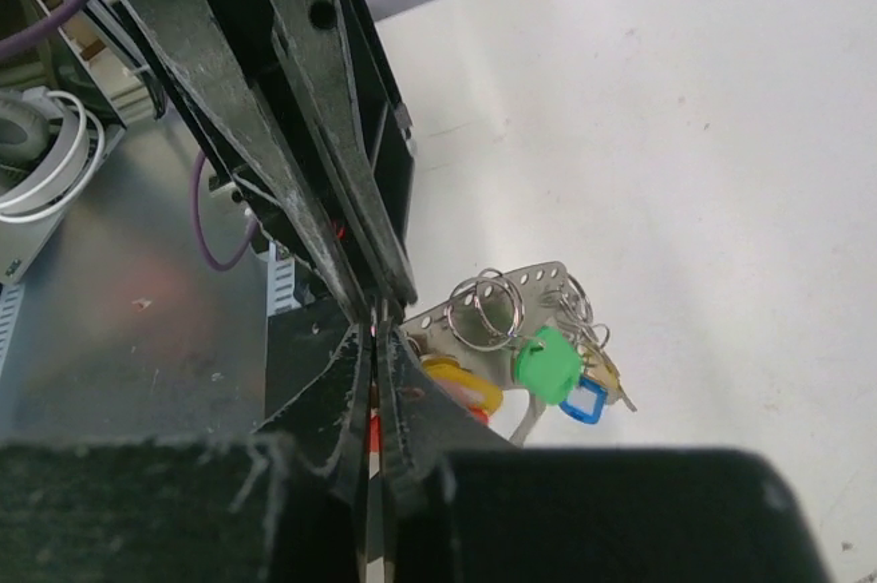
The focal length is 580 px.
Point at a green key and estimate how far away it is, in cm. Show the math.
Location: (548, 368)
Edges: (529, 389), (569, 344)
Size in pixels = sqrt((569 - 529)^2 + (389 - 344)^2) = 60 px
Actual size: about 1.9 cm
Depth = focal length * actual size / size in pixels = 580 * 1.9 / 60 = 18.4 cm
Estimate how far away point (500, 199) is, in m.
0.498
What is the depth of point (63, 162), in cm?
67.1
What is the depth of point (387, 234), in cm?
15.2
